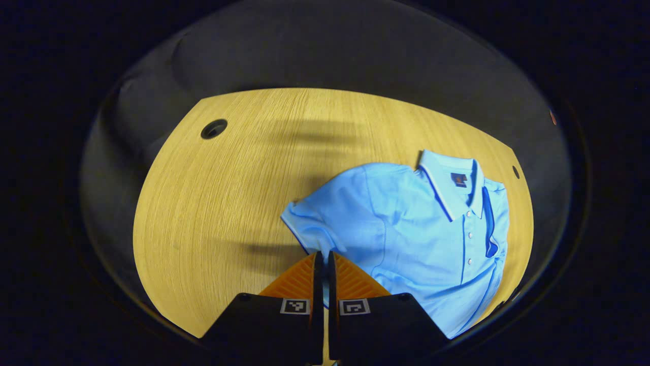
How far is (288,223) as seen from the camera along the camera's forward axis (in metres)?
0.167

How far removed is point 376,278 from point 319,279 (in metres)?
0.084

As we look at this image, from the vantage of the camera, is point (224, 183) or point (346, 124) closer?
point (224, 183)

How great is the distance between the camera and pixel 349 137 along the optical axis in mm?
231

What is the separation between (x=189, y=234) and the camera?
0.149 meters

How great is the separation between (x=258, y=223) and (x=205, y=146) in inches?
7.22

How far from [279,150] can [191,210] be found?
0.158 metres

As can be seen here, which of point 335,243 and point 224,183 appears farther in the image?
point 224,183

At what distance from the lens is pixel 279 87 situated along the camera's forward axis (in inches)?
11.37

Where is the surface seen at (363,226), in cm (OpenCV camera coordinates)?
(4.1, 4.9, 16.5)

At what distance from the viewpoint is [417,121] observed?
269 mm

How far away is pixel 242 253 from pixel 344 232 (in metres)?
0.116

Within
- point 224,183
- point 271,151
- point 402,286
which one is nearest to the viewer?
point 402,286

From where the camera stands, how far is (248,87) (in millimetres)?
278

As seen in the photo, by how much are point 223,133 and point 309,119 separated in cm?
14.9

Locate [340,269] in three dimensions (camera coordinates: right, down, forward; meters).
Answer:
(0.012, 0.071, 0.106)

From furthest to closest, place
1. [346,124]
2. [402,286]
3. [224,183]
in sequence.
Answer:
1. [346,124]
2. [224,183]
3. [402,286]

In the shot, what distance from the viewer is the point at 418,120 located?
0.890ft

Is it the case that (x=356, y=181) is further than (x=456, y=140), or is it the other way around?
(x=456, y=140)

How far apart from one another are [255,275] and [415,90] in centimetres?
45.3

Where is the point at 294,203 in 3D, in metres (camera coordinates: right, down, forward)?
(-0.034, 0.022, 0.181)

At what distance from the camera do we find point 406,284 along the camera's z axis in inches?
5.28

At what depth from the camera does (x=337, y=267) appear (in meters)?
0.109
